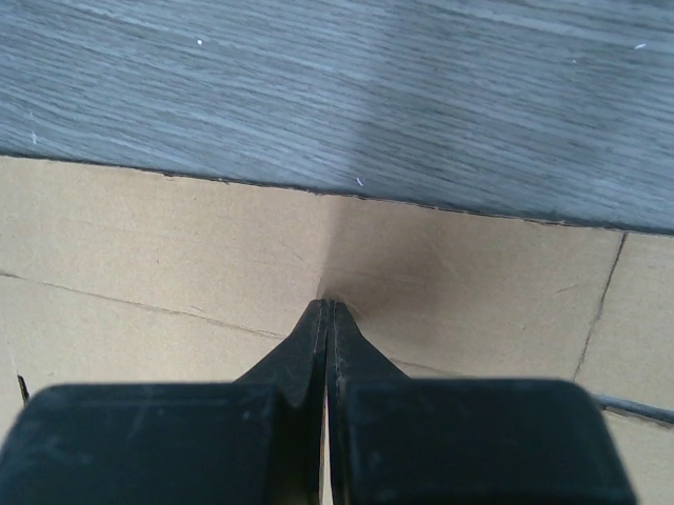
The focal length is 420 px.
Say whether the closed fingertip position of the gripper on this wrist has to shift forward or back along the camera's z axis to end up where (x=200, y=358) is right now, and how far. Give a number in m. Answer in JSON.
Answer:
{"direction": "forward", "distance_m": 0.031}

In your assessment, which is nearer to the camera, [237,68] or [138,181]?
[237,68]

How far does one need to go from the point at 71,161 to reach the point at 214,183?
66mm

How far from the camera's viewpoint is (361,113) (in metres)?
0.127

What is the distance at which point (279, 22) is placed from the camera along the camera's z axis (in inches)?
4.92

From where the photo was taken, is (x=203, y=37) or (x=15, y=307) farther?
(x=15, y=307)

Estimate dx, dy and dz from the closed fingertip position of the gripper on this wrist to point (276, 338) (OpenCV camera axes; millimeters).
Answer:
(-20, 14, 16)

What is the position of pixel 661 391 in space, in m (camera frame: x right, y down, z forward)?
(0.104, 0.042, 0.128)

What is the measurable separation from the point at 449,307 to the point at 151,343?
0.432 ft

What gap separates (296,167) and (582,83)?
86 mm

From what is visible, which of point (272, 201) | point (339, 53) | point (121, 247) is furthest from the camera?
point (121, 247)

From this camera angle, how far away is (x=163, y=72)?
0.141 metres

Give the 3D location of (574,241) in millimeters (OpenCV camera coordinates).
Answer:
(72, -5, 122)

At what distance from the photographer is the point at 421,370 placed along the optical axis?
151mm

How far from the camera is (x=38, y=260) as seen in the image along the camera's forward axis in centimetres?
18.9

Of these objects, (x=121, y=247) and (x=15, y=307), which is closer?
(x=121, y=247)

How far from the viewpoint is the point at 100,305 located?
187 mm

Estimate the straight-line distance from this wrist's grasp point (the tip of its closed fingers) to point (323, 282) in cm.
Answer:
0.9

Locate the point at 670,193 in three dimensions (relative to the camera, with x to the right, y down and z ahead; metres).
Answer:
(0.092, -0.017, 0.111)

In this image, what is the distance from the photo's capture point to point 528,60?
0.110m

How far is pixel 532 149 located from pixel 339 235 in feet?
0.211

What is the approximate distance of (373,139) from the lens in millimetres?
129

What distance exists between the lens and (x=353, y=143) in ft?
0.429

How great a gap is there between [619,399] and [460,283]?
0.063m

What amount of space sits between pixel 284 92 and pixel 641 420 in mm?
157

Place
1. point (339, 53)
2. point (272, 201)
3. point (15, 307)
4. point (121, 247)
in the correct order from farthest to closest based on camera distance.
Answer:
point (15, 307)
point (121, 247)
point (272, 201)
point (339, 53)

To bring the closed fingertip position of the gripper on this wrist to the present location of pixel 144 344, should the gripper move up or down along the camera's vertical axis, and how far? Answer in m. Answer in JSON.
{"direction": "down", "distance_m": 0.022}
